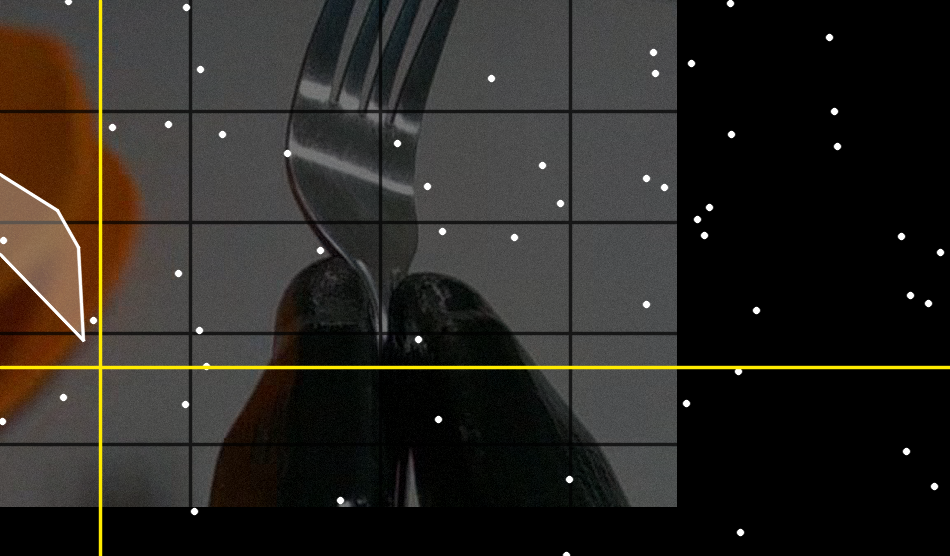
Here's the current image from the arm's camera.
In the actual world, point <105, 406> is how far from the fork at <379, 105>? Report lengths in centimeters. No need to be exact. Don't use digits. Eleven centimetres.
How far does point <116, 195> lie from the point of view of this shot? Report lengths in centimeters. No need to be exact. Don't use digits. Twenty-two centimetres.
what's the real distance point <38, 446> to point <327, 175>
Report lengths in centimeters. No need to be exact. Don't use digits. Eleven centimetres.
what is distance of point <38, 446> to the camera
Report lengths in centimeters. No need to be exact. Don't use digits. Seventeen centimetres.
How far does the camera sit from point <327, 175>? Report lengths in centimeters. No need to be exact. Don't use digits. Twelve centimetres.
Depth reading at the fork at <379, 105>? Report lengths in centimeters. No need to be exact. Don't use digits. Thirteen centimetres.
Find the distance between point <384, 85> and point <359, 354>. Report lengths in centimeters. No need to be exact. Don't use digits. Seven centimetres.
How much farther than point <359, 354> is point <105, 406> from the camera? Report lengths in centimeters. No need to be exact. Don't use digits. Eleven centimetres.
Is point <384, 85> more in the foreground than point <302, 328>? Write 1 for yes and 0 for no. 0
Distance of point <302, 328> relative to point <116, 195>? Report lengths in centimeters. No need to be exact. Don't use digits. Sixteen centimetres.
